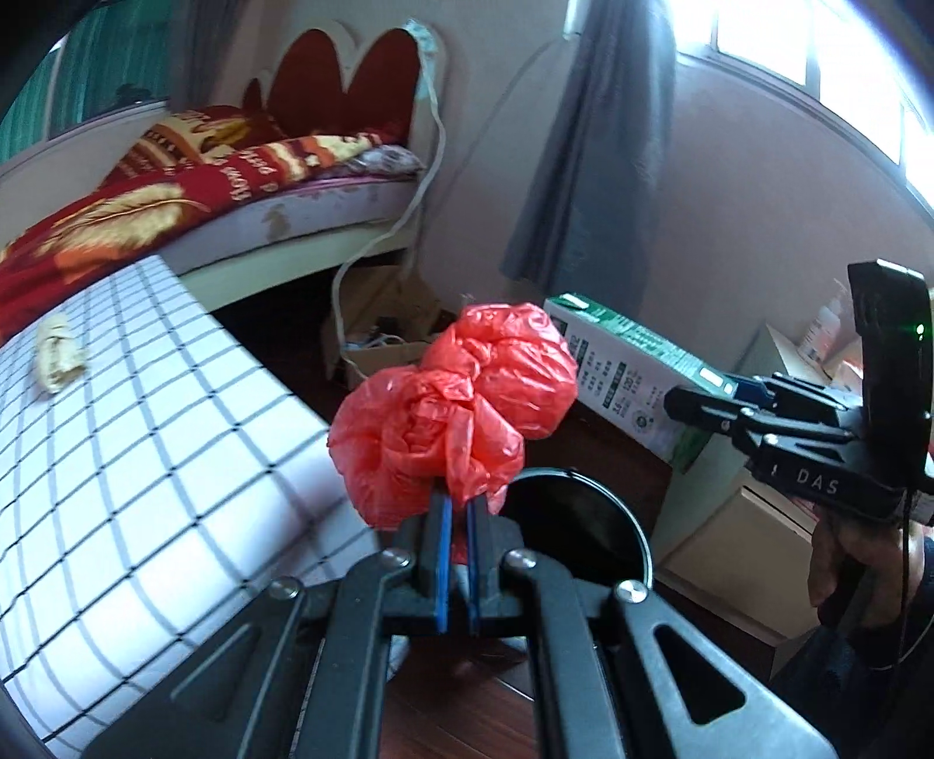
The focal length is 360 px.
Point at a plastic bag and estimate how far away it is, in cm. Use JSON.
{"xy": [517, 359], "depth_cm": 12.5}
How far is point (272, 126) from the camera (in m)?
0.959
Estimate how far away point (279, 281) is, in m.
0.687
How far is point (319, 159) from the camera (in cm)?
59.2
